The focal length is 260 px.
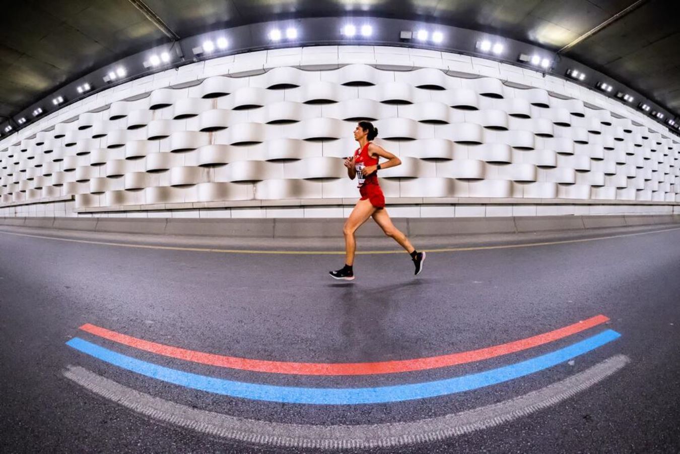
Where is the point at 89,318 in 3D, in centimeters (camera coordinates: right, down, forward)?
(-209, 76, 219)

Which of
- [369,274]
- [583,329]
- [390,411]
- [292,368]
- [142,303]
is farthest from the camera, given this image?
[369,274]

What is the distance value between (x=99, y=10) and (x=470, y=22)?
1019cm

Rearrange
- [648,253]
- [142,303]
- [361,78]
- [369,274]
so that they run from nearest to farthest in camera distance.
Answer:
[142,303] < [369,274] < [648,253] < [361,78]

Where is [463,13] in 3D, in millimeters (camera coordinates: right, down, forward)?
(3379, -5814, 7176)

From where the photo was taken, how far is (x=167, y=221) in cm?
814

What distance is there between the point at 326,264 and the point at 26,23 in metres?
11.2

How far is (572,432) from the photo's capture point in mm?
1029

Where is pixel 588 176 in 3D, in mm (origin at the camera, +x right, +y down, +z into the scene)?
(9342, -1887, 9891)

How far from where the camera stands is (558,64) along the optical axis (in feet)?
29.8

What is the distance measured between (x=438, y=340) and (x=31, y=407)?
2.14 meters

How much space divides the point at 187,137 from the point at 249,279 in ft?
22.2

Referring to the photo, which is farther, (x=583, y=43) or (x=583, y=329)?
(x=583, y=43)

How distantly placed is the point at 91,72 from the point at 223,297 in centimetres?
1249

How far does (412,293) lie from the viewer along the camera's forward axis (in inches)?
108

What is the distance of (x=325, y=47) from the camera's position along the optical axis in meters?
7.69

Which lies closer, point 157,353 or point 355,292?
point 157,353

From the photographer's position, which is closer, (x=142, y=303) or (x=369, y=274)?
(x=142, y=303)

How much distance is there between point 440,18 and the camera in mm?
7340

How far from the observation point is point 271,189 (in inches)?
293

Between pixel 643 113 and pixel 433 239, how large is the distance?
15.0m

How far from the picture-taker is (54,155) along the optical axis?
11.3 metres

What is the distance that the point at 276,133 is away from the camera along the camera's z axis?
24.8ft
